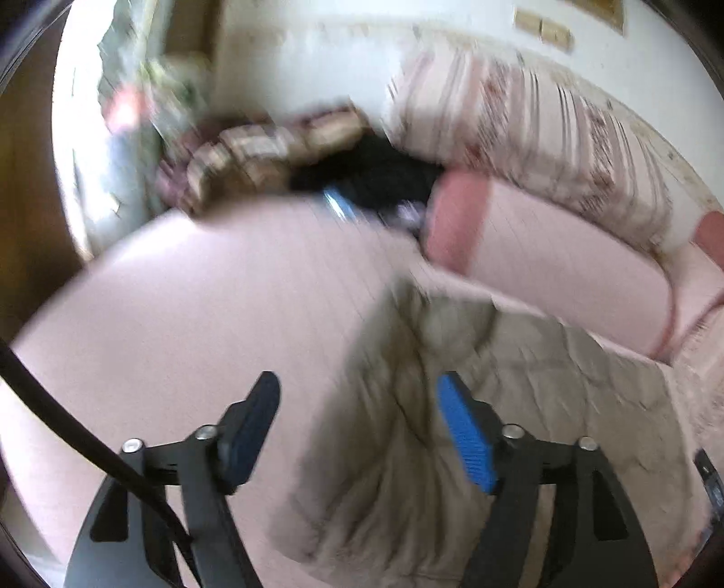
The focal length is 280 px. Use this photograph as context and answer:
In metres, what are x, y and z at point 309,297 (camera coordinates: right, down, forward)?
(-0.070, -0.007, 0.381)

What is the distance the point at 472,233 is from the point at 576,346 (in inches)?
13.40

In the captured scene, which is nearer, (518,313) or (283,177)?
(518,313)

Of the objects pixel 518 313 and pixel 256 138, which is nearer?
pixel 518 313

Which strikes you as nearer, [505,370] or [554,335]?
[505,370]

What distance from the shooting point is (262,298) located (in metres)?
0.362

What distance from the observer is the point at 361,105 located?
0.645 meters

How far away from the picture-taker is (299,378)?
279 mm

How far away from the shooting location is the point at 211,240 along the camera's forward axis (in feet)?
1.464

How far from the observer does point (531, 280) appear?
501mm

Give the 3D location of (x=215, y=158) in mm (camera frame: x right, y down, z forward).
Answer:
(-323, -323, 502)

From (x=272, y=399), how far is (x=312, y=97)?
35.00 inches

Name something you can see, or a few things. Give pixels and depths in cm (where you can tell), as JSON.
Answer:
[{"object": "olive-grey quilted puffer jacket", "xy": [411, 452]}, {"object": "pink bolster", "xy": [543, 253], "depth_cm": 47.5}, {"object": "bed", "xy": [204, 317], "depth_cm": 31.6}]

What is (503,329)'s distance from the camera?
9.91 inches

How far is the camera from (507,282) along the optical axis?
0.523 m

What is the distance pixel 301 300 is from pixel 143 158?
80.5 cm

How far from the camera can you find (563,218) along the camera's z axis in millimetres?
469

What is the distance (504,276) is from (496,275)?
18 millimetres
